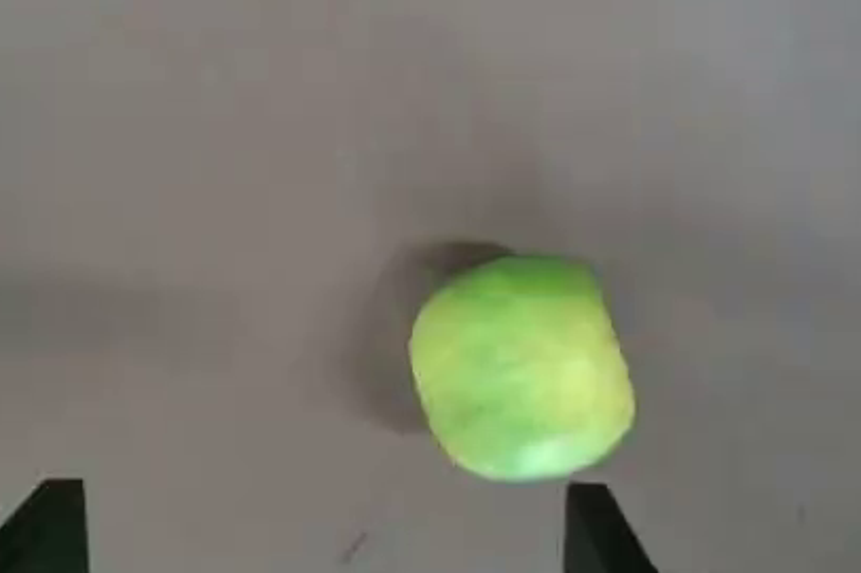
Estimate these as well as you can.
- Distance the end effector must still advance to come level with the apple?
- Around 11.3 cm.
- How big is the sideways gap from the hand to the apple, and which way?
- Right: 5.5 cm.
